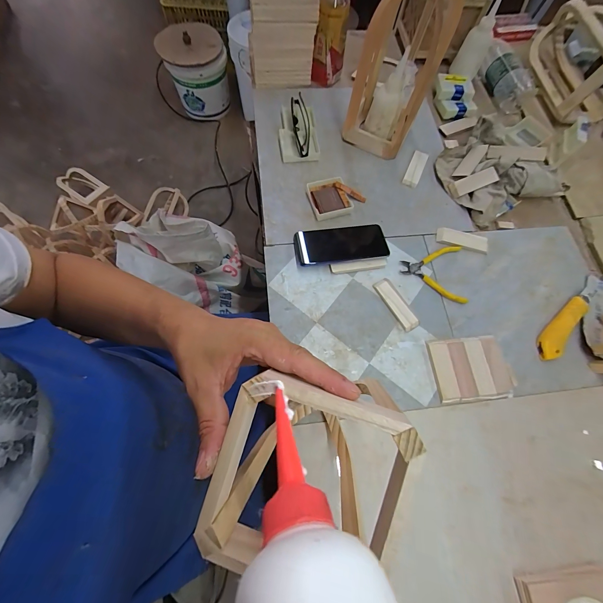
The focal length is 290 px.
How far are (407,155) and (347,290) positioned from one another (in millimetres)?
343

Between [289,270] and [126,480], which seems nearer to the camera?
[126,480]

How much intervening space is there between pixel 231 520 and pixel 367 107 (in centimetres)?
74.9

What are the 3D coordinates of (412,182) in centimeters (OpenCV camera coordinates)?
(22.2, -23.7, 57.6)

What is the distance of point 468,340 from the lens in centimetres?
47.7

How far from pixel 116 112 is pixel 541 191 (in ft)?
6.74

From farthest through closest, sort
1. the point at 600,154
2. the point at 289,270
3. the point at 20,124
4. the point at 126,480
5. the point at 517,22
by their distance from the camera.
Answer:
the point at 20,124
the point at 517,22
the point at 600,154
the point at 289,270
the point at 126,480

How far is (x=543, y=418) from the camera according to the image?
44.2 cm

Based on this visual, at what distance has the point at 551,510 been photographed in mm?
398

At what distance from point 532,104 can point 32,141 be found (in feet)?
6.86

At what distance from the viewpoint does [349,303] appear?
48.8 cm

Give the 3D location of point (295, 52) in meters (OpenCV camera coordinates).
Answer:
(-0.012, -0.520, 0.603)

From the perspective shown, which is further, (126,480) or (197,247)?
(197,247)

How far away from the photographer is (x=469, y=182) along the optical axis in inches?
22.33

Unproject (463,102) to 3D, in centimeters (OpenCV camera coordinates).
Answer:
(36.1, -44.4, 64.5)

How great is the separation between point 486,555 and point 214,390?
0.42 meters

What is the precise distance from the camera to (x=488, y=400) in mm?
444

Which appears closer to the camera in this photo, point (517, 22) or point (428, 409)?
point (428, 409)

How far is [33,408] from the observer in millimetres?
212

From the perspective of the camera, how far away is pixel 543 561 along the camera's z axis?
37.0cm

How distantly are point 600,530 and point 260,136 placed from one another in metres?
0.85

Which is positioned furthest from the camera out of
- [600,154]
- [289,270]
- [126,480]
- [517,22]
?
[517,22]

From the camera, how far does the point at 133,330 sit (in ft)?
1.01
